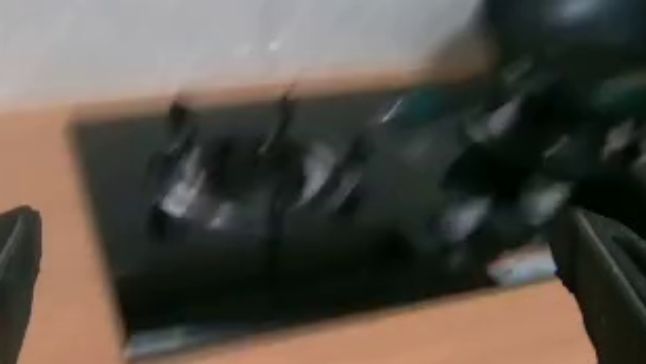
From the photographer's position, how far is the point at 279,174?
65.7 centimetres

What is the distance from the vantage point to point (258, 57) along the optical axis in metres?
0.91

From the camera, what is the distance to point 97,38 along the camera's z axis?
0.80 meters

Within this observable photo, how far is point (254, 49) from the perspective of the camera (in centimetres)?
89.6

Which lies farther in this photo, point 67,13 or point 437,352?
point 67,13

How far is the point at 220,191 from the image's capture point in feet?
2.03

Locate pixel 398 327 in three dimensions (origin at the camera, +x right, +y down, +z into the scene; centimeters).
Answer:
(5.4, 10.8, 50.3)

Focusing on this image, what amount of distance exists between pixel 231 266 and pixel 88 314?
121 millimetres

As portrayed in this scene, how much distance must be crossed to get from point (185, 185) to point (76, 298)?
17.6cm

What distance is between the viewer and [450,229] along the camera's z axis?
635 millimetres

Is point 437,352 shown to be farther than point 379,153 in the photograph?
No

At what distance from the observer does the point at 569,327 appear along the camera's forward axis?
52.3 centimetres

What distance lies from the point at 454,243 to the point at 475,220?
4.4 cm

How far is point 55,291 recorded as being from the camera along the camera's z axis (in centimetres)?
48.4

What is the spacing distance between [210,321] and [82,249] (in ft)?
0.43

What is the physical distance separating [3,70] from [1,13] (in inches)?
2.64

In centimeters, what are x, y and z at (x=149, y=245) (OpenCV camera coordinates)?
(-14.4, 5.3, 54.8)

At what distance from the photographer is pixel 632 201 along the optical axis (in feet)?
2.27

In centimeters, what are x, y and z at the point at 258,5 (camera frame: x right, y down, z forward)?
(-8.5, -22.0, 87.0)

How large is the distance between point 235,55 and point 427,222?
1.258ft
